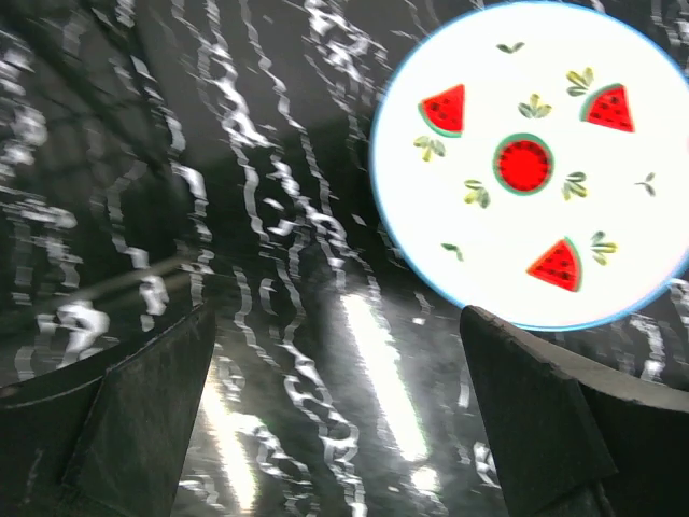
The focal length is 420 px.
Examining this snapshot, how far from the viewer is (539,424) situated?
0.301ft

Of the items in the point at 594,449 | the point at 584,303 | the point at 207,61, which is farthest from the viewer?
the point at 207,61

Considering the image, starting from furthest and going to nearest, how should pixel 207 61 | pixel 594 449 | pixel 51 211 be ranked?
pixel 207 61, pixel 51 211, pixel 594 449

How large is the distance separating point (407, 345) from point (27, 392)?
29.0cm

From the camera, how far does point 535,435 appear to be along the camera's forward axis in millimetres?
94

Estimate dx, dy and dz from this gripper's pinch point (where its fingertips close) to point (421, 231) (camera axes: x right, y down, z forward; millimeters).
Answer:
(48, -38, 107)

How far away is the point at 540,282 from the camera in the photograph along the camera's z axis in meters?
0.26

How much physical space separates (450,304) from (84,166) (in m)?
0.31

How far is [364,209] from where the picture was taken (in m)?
0.34

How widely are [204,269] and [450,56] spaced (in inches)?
9.04

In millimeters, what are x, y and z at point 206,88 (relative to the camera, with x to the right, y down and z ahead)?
(-112, -139, 335)

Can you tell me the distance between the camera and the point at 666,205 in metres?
0.26

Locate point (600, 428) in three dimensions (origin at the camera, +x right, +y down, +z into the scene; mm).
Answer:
(43, 28, 71)

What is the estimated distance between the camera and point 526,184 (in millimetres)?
268

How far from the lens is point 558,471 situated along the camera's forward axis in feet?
0.28

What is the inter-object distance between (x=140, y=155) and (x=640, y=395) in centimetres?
34.4

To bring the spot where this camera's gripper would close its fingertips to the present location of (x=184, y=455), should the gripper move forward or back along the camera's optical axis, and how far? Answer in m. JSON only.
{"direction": "back", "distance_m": 0.031}

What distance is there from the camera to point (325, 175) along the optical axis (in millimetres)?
343

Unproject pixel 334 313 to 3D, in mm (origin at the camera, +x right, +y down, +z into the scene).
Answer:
(-9, 41, 333)

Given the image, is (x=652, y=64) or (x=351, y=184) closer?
(x=652, y=64)

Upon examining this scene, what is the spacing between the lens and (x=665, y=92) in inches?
10.28

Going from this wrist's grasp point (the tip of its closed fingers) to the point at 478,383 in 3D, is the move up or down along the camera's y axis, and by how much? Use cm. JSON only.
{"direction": "down", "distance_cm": 1.9}

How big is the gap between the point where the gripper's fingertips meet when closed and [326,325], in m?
0.18

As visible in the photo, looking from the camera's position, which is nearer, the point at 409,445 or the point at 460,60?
the point at 460,60

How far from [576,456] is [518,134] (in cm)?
23.7

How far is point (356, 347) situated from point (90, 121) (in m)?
0.27

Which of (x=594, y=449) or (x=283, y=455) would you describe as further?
(x=283, y=455)
